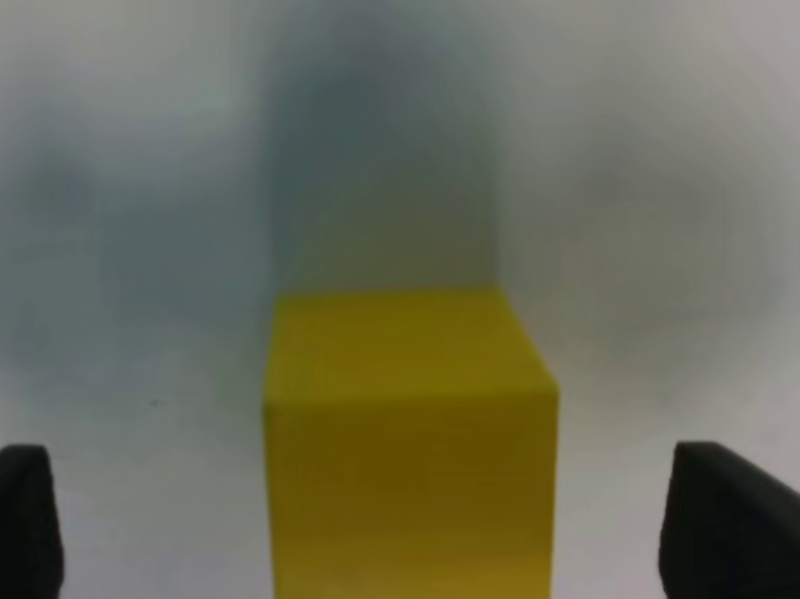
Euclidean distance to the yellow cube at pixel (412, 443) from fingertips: 11 millimetres
